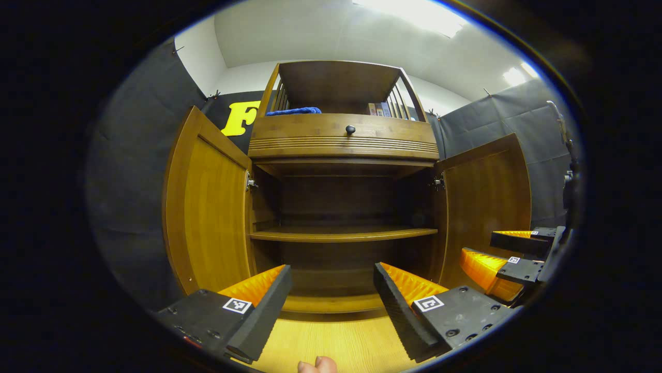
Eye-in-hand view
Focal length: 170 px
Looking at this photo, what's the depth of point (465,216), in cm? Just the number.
29.7
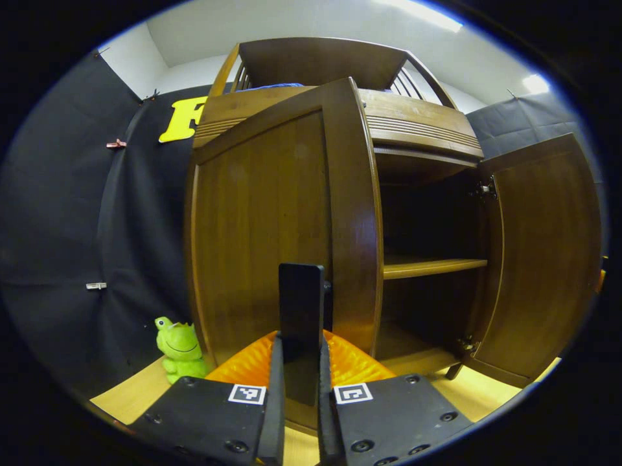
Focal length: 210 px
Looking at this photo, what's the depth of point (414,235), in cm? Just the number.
65.8
